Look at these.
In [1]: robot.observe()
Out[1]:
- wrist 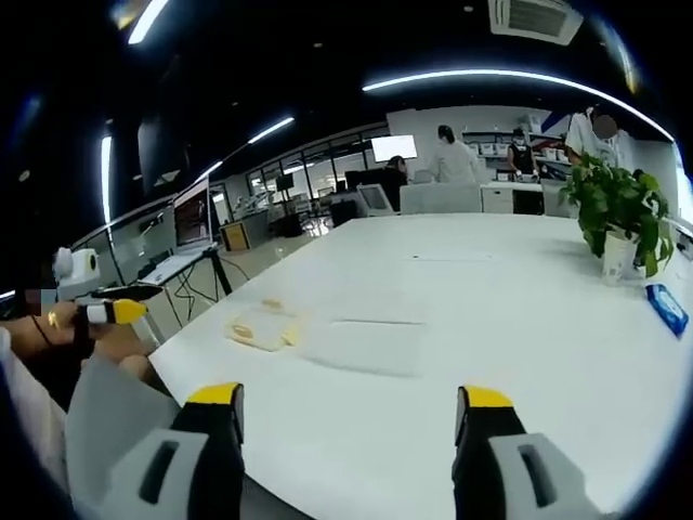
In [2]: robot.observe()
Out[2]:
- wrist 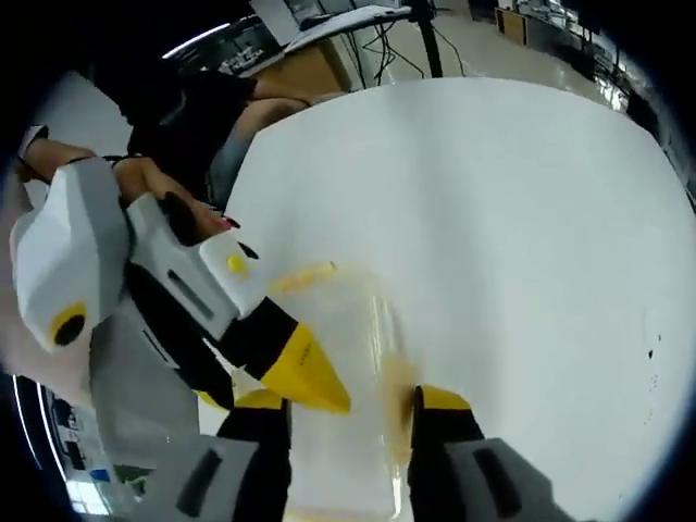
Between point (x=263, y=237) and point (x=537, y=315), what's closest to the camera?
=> point (x=537, y=315)
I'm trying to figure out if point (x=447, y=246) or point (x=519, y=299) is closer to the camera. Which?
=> point (x=519, y=299)
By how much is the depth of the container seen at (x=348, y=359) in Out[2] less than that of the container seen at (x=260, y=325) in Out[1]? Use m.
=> 0.25
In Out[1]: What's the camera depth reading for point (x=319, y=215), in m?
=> 5.31
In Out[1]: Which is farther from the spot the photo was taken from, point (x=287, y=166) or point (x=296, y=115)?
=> point (x=287, y=166)
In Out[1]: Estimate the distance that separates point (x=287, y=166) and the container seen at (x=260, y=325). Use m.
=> 5.73
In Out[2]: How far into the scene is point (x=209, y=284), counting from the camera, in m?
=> 0.07
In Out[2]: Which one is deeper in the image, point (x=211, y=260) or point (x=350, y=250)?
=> point (x=350, y=250)
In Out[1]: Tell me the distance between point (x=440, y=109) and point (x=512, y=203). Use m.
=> 3.25
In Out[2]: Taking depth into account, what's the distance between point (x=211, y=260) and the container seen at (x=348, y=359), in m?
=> 0.15
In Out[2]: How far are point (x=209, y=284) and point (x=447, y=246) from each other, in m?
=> 0.19
